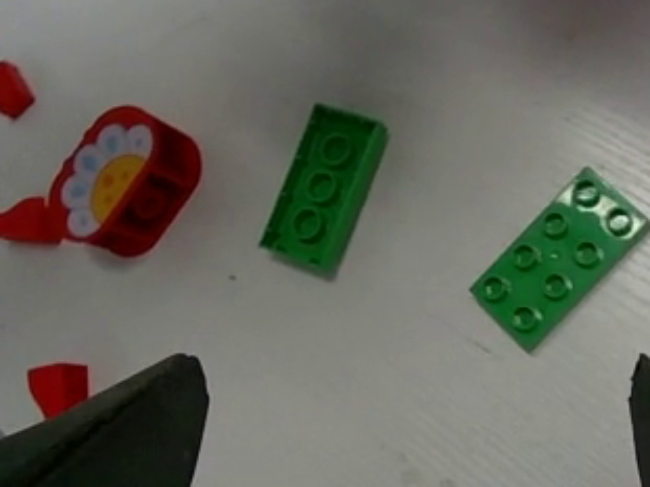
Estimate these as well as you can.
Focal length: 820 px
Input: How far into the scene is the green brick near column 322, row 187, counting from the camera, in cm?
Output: 33.9 centimeters.
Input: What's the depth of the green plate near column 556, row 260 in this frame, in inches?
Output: 11.4 inches.
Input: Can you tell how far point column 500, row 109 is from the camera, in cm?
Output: 31.9 centimeters.
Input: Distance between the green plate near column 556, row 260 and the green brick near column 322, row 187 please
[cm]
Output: 10.2 centimeters.
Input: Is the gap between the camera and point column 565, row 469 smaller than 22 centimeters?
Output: No.
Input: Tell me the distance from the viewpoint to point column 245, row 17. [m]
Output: 0.385 meters.
